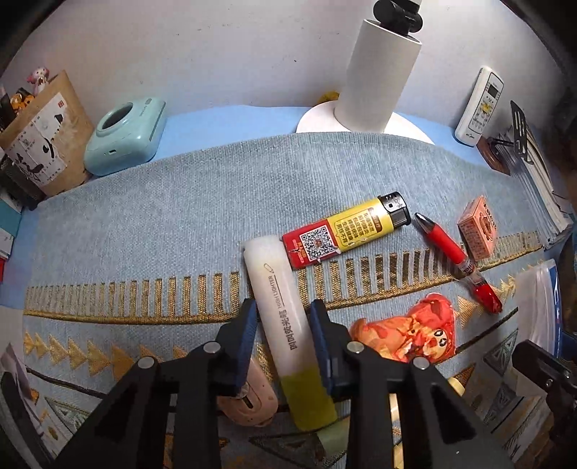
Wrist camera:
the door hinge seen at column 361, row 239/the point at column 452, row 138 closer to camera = Can't see any door hinge.
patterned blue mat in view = Yep.
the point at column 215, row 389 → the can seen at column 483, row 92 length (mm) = No can in view.
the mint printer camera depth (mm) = 134
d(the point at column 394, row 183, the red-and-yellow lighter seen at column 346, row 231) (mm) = 65
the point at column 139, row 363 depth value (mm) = 62
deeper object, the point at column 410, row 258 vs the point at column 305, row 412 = point at column 410, row 258
